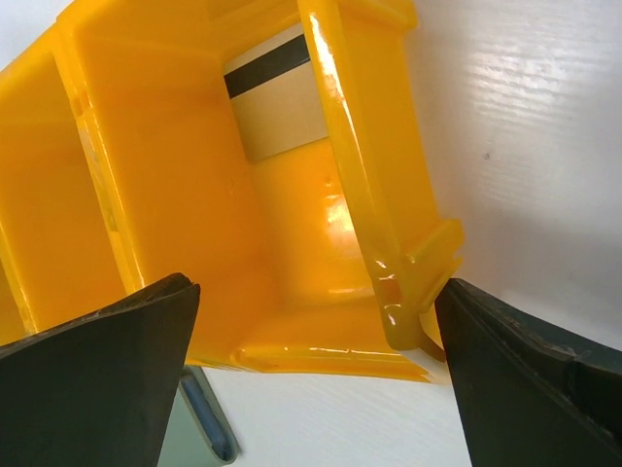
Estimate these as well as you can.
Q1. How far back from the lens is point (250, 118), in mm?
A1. 228 mm

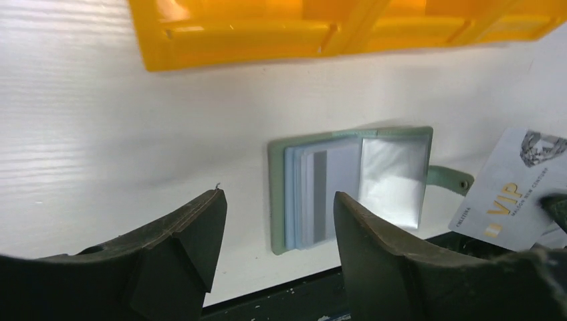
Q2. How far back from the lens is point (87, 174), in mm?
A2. 176 mm

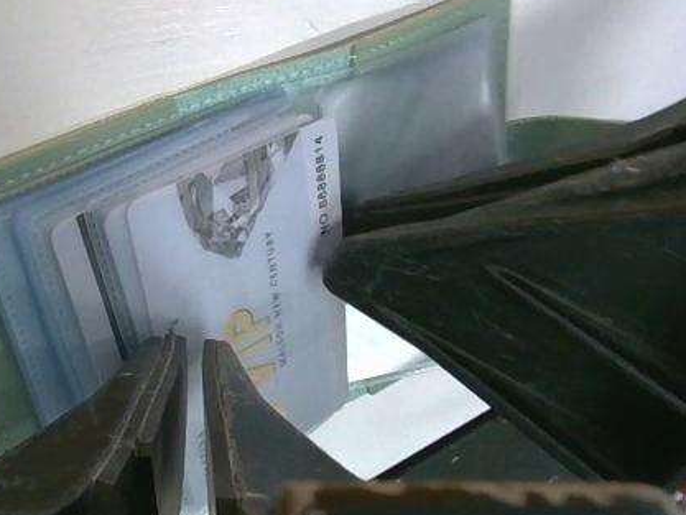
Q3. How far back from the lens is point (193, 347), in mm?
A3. 158 mm

